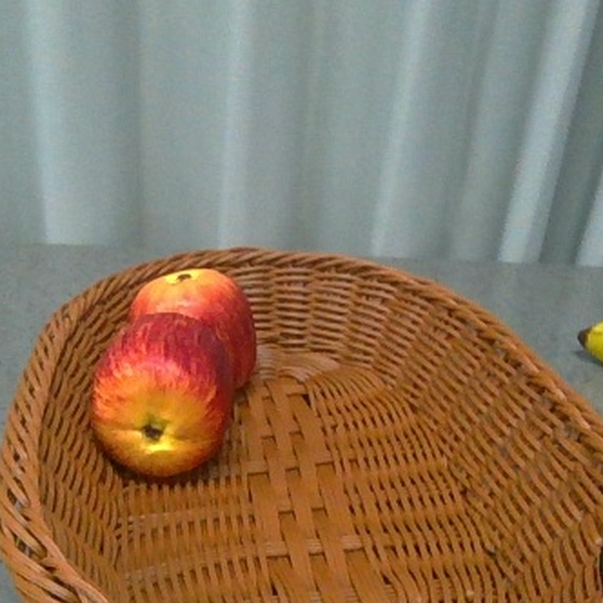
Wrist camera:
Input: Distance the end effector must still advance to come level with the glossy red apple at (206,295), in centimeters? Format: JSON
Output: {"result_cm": 26.4}
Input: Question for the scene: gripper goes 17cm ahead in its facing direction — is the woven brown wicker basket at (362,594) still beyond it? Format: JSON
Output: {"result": false}
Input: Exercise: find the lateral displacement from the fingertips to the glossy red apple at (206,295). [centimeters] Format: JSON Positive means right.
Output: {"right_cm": -1.5}
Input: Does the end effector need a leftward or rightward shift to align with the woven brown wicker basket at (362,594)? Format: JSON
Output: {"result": "right"}
